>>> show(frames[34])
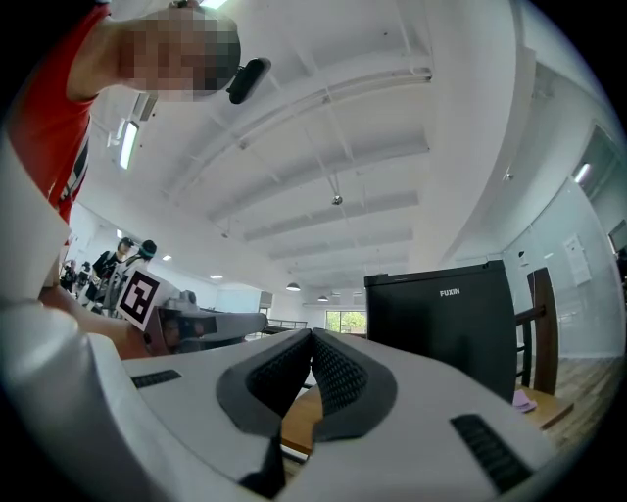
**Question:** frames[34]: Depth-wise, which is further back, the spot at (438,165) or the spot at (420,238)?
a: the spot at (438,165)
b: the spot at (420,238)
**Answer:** b: the spot at (420,238)

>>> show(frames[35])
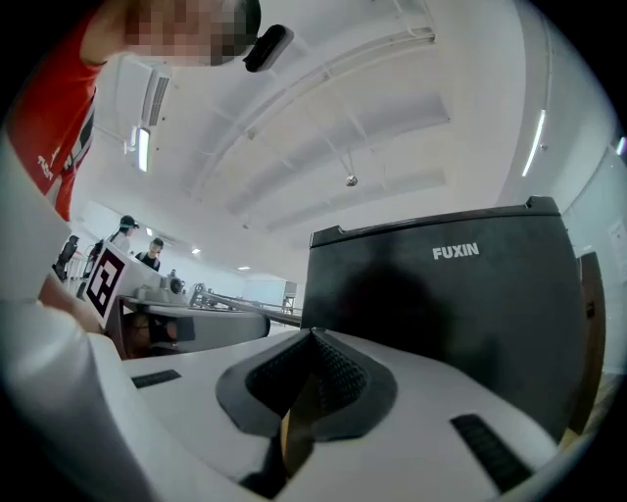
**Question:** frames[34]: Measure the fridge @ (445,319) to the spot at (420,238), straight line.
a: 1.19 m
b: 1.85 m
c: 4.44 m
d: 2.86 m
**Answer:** c: 4.44 m

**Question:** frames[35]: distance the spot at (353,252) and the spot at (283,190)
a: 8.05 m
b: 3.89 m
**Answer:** b: 3.89 m

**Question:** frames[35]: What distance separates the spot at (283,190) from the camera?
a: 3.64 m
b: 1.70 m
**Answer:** a: 3.64 m

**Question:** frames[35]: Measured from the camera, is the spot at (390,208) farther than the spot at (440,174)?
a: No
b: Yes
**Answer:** b: Yes

